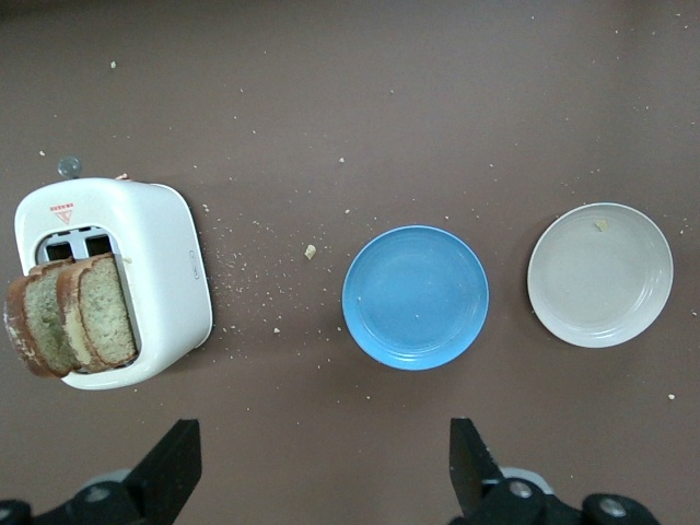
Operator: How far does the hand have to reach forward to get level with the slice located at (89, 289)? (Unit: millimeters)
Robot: Ignoring sideways offset, the slice located at (89, 289) is ahead of the fingertips along the approach axis by 223 mm.
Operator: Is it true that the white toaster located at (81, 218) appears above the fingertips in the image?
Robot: Yes.
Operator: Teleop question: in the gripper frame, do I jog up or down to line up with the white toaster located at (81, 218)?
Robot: To aim directly at the white toaster located at (81, 218), the end effector must shift, in its own frame, up.
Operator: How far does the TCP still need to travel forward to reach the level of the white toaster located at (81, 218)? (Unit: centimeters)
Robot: The along-axis distance from the fingertips to the white toaster located at (81, 218) works out to 26.7 cm.
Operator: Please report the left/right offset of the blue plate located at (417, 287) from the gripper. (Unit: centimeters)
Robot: Centering the tool tip on the blue plate located at (417, 287) calls for a sideways translation of 9.7 cm right.
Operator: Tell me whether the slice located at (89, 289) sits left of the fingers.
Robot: Yes.
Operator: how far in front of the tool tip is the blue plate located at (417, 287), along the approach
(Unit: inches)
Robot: The fingertips would come level with the blue plate located at (417, 287) after a forward move of 16.7 in.
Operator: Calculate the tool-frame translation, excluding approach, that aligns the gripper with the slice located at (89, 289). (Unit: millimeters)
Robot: The sideways and vertical offset from the gripper's axis to the slice located at (89, 289) is 232 mm left and 23 mm up.
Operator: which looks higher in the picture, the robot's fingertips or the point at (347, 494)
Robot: In the picture, the robot's fingertips appear higher than the point at (347, 494).
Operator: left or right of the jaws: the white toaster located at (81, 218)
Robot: With respect to the fingers, the white toaster located at (81, 218) is located on the left.
